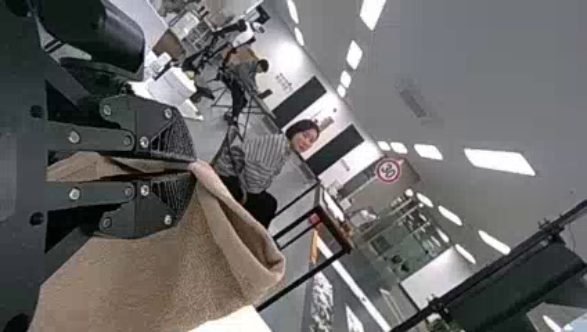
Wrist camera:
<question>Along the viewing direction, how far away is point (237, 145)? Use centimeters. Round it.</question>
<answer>202</answer>
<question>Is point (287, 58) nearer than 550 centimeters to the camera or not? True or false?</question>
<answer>False.</answer>
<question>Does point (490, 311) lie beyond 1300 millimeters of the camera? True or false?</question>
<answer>True.</answer>
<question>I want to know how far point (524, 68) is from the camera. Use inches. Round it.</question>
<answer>104</answer>
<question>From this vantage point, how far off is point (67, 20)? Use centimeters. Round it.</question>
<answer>35</answer>
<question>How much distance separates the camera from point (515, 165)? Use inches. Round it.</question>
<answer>131</answer>
